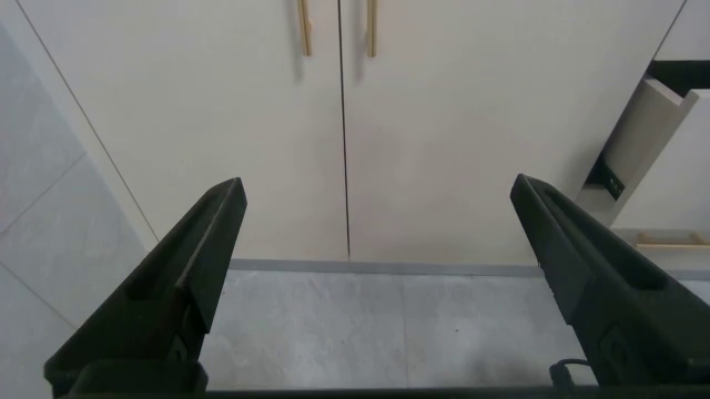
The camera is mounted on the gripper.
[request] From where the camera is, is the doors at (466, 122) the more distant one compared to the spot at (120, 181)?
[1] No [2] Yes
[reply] 1
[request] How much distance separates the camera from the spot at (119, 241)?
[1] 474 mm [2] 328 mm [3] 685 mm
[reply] 3
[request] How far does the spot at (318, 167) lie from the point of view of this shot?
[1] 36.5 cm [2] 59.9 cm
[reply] 2
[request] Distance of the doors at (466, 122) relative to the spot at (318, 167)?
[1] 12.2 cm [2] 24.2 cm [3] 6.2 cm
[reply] 2
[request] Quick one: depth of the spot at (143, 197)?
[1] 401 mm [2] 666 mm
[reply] 2
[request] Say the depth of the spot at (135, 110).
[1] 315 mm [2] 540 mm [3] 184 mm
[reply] 2
